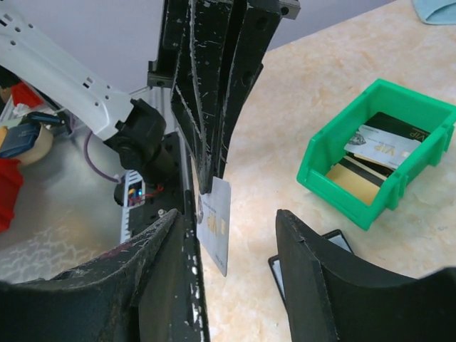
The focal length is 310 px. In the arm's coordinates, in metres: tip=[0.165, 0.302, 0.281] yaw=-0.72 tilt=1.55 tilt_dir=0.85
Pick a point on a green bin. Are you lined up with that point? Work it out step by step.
Green bin: at (424, 112)
Going straight down, the gripper lands at: (301, 333)
Gap right in the picture: about 0.201 m
Gap up in the picture: about 0.235 m
Picture right, in the arm's axes = (cos(yaw), sin(yaw)) = (cos(-0.72), sin(-0.72)) = (0.752, -0.659)
Picture up, in the arm's axes = (-sin(yaw), cos(yaw)) = (0.659, 0.752)
Move = gap right * picture right + gap up * picture up = 0.201 * (0.752, -0.659) + 0.235 * (0.659, 0.752) = (0.306, 0.044) m
New position = tip + move = (0.165, 0.302) + (0.306, 0.044) = (0.471, 0.346) m
Distance to move = sqrt(0.306^2 + 0.044^2) = 0.309 m
Lined up (within 0.02 m)? 0.309 >= 0.02, so no
